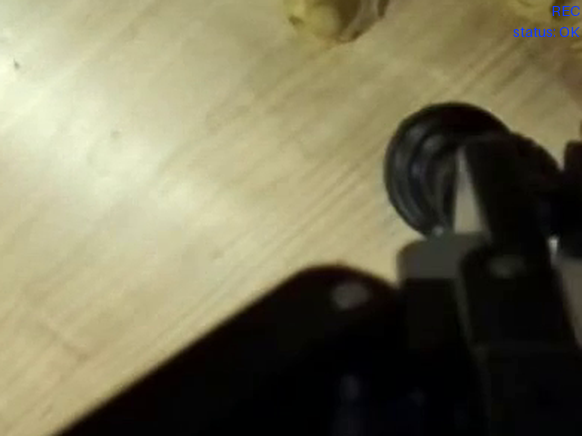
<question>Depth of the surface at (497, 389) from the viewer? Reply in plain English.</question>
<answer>Estimated at 0.097 m.</answer>
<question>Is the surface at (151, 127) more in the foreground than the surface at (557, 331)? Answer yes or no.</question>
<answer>no</answer>
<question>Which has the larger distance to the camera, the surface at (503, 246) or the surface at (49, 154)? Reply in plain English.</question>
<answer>the surface at (49, 154)</answer>
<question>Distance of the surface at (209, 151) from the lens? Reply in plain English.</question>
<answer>It's 0.268 m away.</answer>
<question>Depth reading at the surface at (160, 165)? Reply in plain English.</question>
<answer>The camera is 0.272 m from the surface at (160, 165).</answer>
